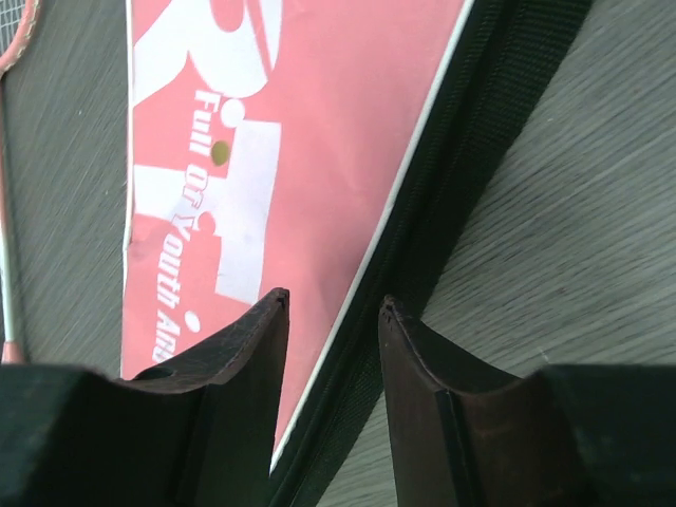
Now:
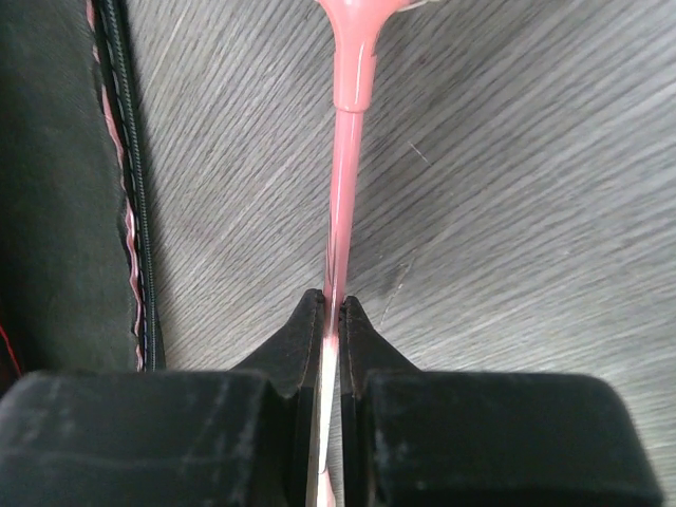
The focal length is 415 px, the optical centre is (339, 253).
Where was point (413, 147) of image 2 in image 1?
[542, 352]
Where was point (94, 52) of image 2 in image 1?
moved
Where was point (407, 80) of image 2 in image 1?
[546, 302]
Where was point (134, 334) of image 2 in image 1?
hidden
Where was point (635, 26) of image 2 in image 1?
out of view
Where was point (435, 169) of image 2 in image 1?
hidden
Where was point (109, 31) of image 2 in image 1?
moved
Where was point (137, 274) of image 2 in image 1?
hidden
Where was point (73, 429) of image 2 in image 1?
on the gripper
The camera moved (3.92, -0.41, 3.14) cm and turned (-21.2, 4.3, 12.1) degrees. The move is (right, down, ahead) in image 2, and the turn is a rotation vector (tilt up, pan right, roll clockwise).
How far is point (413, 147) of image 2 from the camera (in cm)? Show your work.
Match in image 1: (542, 352)
Lens distortion: small
With the camera's turn undone = (542, 352) rotated by (21.2, -4.3, -12.1) degrees = (504, 157)
Shift in x = 504 - 413 = 91 px
Pixels from centre = 504 - 339 = 165 px
Depth = (focal length · move right - pixels from centre · move ahead) / shift = (415 · 3.92 - 165 · 3.14) / 91 = (1626.8 - 518.1) / 91 = 1108.7 / 91 = 12.2 cm
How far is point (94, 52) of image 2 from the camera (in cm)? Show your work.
Match in image 1: it moved, so can't triangulate
Depth by eye ≈ 13.6 cm
